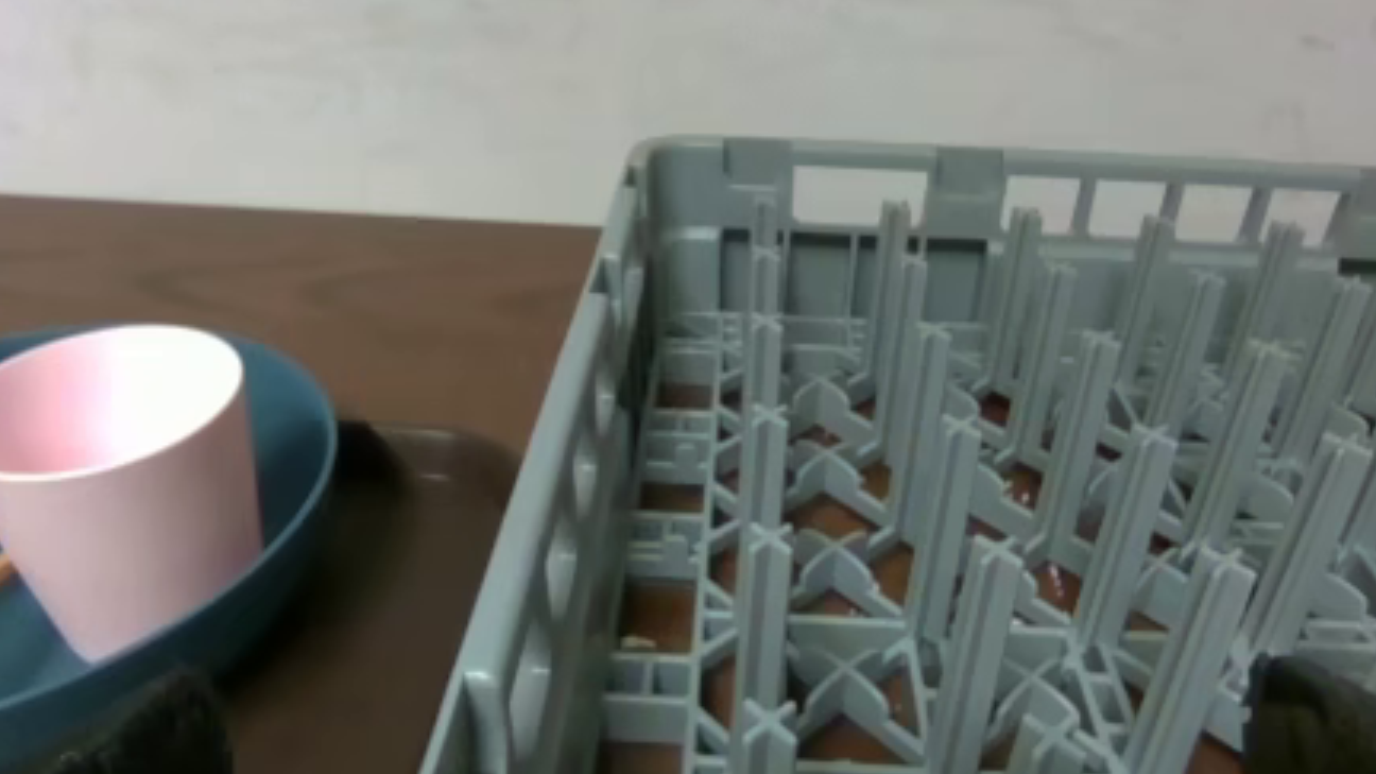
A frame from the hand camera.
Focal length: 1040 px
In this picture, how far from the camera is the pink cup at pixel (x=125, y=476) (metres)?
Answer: 0.26
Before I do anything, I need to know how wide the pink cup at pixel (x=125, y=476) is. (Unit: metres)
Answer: 0.07
